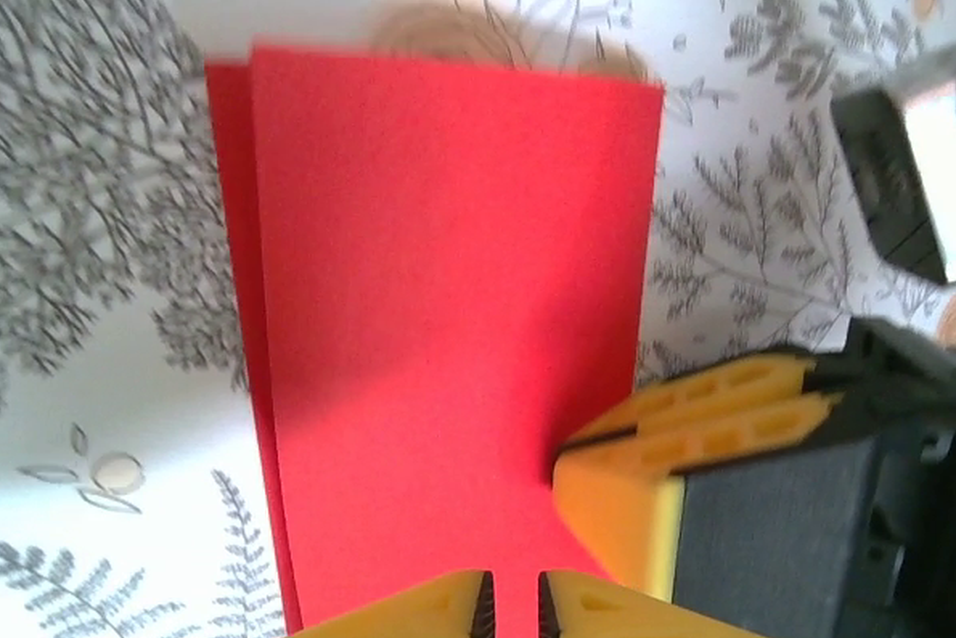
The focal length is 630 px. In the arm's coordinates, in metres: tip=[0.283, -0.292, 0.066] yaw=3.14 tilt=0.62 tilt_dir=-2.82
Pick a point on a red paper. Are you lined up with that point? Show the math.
Red paper: at (455, 212)
Where the gripper would land if lowered vertically: (382, 479)
Offset right in the picture ~ 0.018 m
Offset up in the picture ~ 0.055 m
Picture right, in the arm's axes = (cos(yaw), sin(yaw)) = (cos(3.14), sin(3.14)) = (-1.000, 0.002)
Picture up, in the arm's axes = (-sin(yaw), cos(yaw)) = (-0.002, -1.000)
Move = offset right * picture right + offset up * picture up = 0.018 * (-1.000, 0.002) + 0.055 * (-0.002, -1.000) = (-0.018, -0.055) m
New position = tip + move = (0.283, -0.292) + (-0.018, -0.055) = (0.265, -0.347) m
Distance to move = sqrt((-0.018)**2 + (-0.055)**2) = 0.058 m
Lined up (within 0.02 m)? 0.058 >= 0.02, so no
